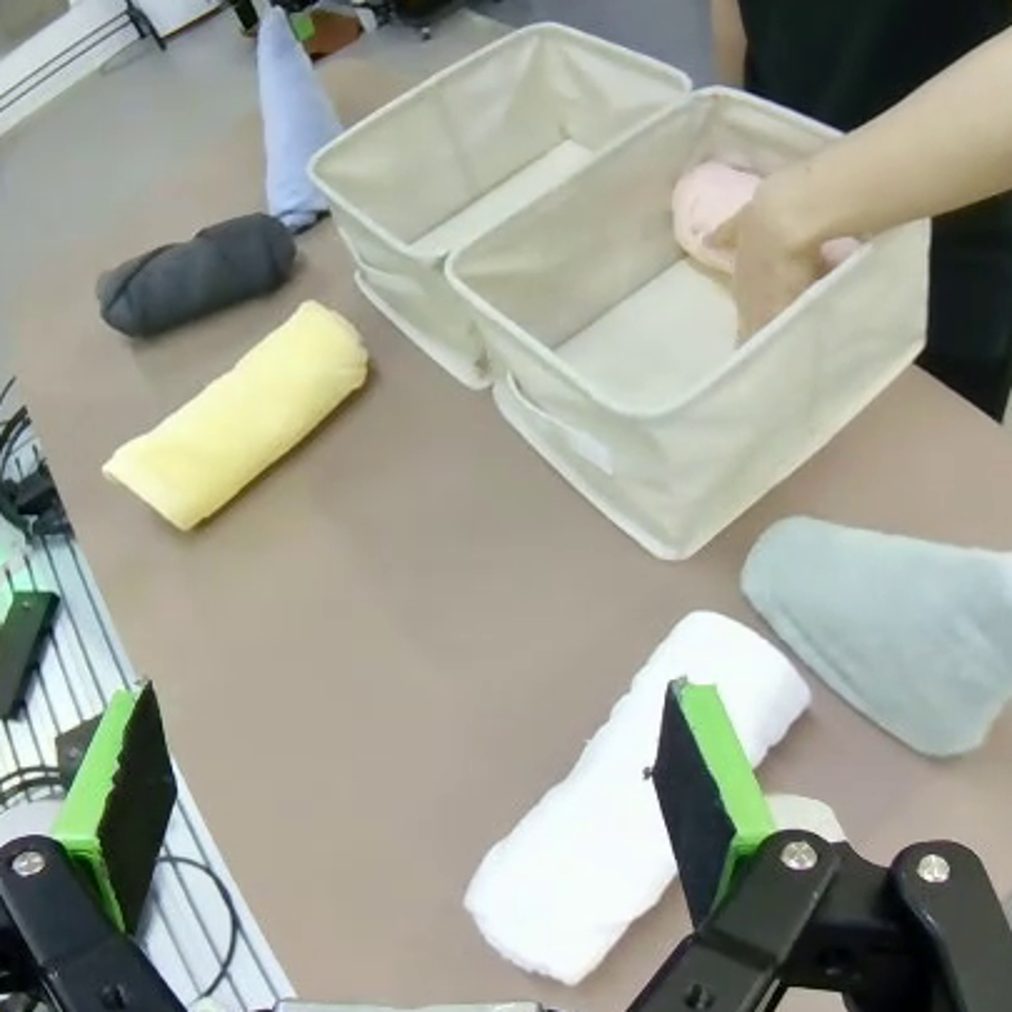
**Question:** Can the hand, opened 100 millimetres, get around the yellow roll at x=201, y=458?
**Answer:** yep

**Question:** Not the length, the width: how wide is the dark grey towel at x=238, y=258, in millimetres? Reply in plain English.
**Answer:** The dark grey towel at x=238, y=258 is approximately 76 millimetres in width.

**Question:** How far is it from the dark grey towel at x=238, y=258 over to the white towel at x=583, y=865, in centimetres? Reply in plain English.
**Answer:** The distance from the dark grey towel at x=238, y=258 to the white towel at x=583, y=865 is 64.5 centimetres.

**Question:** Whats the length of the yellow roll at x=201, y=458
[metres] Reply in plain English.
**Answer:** From one end to the other, the yellow roll at x=201, y=458 is roughly 0.217 metres.

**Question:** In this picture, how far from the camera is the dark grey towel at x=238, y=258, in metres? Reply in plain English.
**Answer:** Along the camera's viewing axis, the dark grey towel at x=238, y=258 is 0.859 metres out.

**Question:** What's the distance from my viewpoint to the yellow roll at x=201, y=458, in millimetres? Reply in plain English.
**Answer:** Looking through the camera, the yellow roll at x=201, y=458 is about 700 millimetres away.

